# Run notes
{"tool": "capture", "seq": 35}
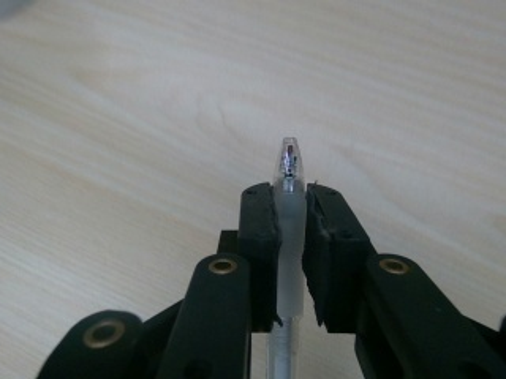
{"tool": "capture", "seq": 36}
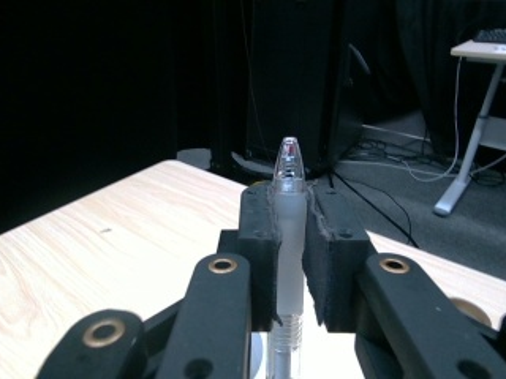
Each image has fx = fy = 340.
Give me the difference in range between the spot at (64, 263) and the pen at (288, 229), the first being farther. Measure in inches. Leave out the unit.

13.4

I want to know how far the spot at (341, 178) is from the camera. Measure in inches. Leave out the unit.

77.5

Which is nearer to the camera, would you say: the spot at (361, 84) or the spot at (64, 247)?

spot at (64, 247)

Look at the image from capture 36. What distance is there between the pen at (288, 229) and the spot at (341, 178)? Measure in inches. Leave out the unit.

76.4

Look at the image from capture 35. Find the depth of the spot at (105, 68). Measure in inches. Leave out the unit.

8.0

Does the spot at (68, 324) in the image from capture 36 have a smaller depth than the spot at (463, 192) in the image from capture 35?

No.

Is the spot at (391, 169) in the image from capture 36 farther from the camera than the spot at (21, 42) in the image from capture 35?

Yes.

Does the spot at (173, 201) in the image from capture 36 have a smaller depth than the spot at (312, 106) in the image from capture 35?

No.

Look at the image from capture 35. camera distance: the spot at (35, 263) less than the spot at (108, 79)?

Yes.

